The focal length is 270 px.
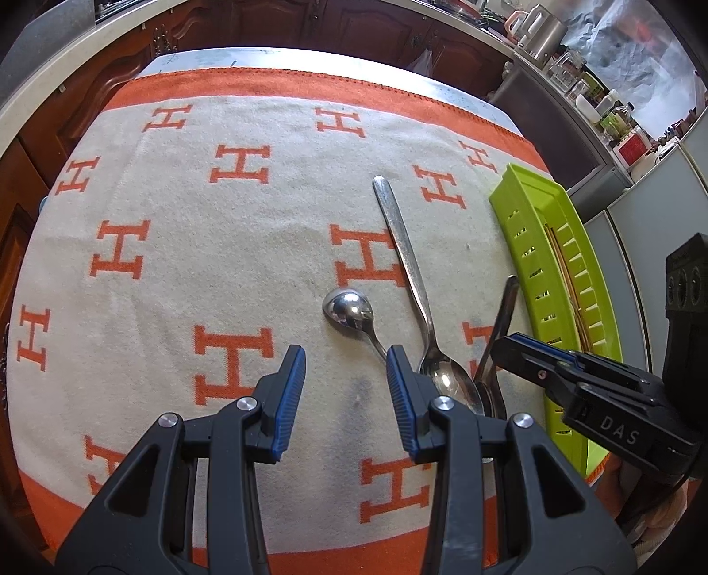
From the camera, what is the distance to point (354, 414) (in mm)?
140

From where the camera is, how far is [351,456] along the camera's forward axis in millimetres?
129

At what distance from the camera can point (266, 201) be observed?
179 millimetres

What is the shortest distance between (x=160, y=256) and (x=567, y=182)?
0.921 m

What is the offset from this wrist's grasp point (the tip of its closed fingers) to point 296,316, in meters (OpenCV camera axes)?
(-0.029, -0.013, 0.024)

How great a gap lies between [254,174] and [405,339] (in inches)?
6.21

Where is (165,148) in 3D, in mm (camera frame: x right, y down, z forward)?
(-154, -110, 174)

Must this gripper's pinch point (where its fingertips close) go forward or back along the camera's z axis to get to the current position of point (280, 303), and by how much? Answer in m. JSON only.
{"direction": "forward", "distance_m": 0.024}

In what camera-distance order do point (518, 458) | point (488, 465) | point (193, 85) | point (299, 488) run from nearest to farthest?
1. point (518, 458)
2. point (299, 488)
3. point (488, 465)
4. point (193, 85)

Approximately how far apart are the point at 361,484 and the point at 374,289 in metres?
0.122

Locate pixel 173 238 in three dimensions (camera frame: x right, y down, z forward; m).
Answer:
(-0.113, -0.026, 0.151)

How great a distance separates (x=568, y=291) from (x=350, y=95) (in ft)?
1.082

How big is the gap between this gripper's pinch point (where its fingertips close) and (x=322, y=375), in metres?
0.027

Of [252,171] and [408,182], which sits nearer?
[252,171]

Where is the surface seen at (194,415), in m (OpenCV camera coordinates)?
(-0.082, 0.074, 0.117)

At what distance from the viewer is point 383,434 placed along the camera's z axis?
139mm

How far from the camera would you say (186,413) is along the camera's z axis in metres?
0.116

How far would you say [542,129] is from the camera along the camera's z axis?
63.1cm

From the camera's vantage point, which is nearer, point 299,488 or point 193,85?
point 299,488

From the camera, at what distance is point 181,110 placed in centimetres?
19.6

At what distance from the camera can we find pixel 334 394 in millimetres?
142

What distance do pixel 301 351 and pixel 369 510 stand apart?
11.0 centimetres

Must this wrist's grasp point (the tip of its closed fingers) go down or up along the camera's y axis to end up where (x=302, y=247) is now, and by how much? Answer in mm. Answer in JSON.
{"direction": "up", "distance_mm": 55}

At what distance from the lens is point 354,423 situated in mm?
138

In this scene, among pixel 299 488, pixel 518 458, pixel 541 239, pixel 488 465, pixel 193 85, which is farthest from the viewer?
pixel 193 85

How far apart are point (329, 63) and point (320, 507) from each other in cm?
47.8
